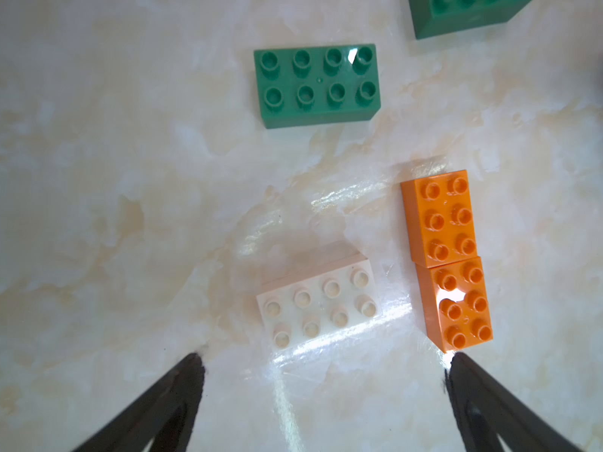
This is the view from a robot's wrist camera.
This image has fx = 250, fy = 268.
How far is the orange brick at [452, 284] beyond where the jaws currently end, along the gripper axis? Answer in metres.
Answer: 0.053 m
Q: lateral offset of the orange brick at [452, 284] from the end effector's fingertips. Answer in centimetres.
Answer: 7.1 cm right
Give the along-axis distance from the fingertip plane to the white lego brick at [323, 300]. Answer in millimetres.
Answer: 45 mm
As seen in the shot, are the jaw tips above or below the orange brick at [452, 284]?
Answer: Below
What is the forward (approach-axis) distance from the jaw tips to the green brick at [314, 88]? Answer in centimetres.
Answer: 8.1 cm
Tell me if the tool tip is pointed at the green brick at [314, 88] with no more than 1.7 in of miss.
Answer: No
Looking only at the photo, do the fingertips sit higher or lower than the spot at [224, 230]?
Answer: Lower
